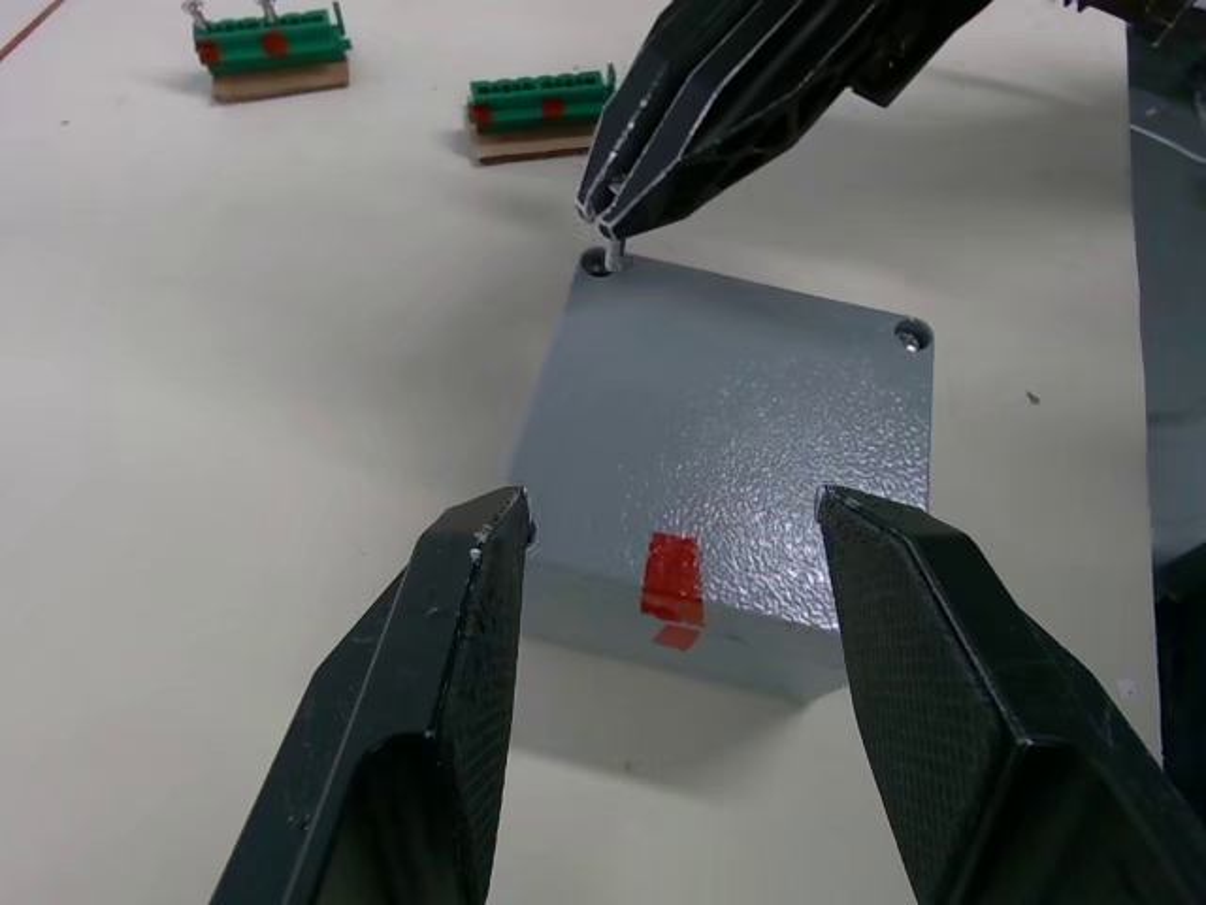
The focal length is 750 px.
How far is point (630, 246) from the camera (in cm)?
22.7
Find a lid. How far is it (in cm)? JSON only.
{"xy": [745, 432], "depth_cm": 13.5}
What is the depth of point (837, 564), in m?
0.09
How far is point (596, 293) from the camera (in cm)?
14.8
